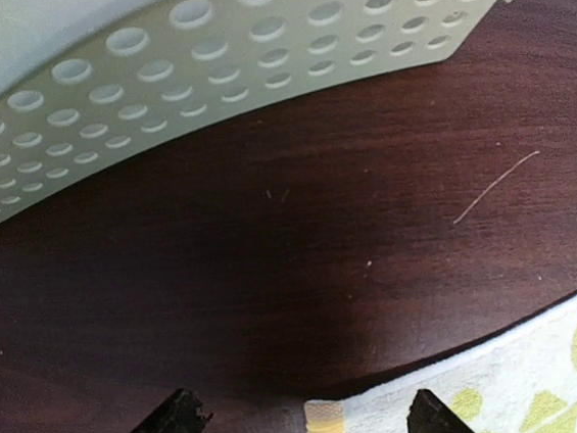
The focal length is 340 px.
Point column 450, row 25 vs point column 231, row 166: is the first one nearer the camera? Yes
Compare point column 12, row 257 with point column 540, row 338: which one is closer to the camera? point column 540, row 338
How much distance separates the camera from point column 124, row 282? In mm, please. 129
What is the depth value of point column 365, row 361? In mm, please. 120
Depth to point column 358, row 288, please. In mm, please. 122
